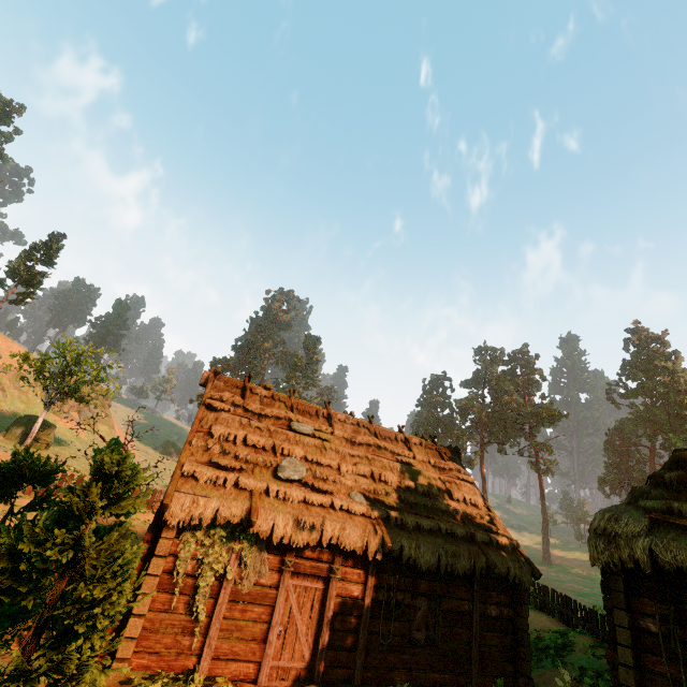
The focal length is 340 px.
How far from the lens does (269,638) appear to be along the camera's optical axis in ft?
27.7

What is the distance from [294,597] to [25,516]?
25.2 ft

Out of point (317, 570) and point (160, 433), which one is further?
point (160, 433)

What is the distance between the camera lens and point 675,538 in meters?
8.08

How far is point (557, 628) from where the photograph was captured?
1597 cm

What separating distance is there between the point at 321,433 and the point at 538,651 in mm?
12526

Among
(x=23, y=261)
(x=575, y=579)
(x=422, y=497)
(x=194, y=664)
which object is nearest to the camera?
(x=194, y=664)

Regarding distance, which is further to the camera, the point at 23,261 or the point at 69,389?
the point at 23,261

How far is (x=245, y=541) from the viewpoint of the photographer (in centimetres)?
886

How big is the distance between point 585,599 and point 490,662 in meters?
27.2

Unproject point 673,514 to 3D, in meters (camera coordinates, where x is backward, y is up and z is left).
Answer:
(-8.65, -4.31, -8.31)

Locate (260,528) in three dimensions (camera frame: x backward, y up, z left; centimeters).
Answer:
(-882, -475, 214)

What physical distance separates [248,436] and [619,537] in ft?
35.0

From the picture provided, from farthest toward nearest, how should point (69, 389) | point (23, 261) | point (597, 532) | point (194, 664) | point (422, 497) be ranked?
point (23, 261) → point (69, 389) → point (422, 497) → point (597, 532) → point (194, 664)

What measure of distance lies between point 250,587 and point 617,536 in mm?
9424

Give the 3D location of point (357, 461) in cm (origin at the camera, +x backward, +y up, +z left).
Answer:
(-1300, -445, -55)

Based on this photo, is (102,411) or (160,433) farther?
(160,433)

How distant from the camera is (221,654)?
26.2 feet

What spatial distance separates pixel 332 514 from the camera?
10.1m

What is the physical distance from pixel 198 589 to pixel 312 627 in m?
3.24

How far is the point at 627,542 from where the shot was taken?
865cm

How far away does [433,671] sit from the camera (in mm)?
9906

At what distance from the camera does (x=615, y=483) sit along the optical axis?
5969 cm
